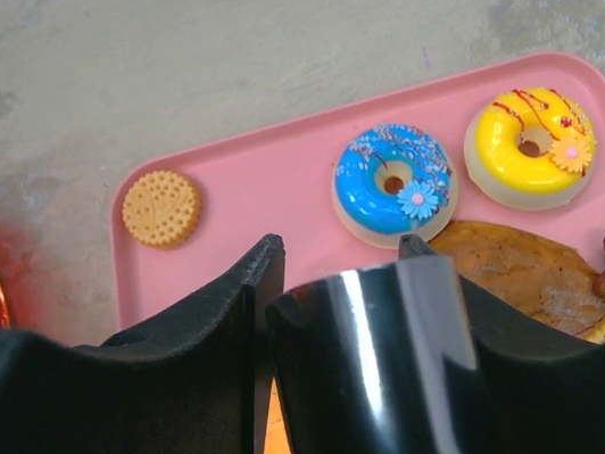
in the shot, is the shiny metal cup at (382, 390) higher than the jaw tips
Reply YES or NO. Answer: NO.
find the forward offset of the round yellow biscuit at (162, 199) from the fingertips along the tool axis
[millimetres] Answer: 101 millimetres from the fingertips.
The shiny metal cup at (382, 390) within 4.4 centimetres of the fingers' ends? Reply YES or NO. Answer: NO
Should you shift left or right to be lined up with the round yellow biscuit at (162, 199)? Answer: I'm going with left.
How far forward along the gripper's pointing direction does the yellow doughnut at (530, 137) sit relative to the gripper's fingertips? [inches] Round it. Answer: About 4 inches.
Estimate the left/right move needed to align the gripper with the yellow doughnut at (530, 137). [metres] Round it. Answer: I'd say 0.10 metres to the right.
